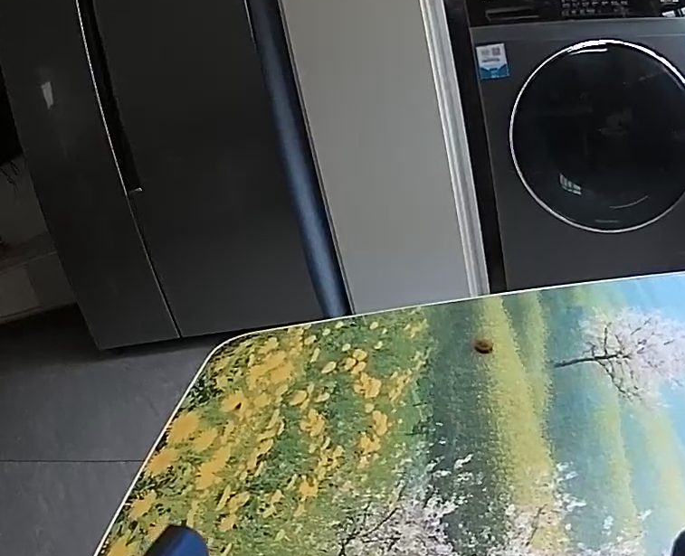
The distance of the small brown scrap at column 481, row 345 from the landscape-printed table at column 540, row 481 is about 0.16 meters.
The estimated depth of the small brown scrap at column 481, row 345 from the camera is 0.44 meters.
The real-world distance between the dark fridge at column 133, row 101 and the spot at pixel column 309, row 272 is approximately 0.70 meters.
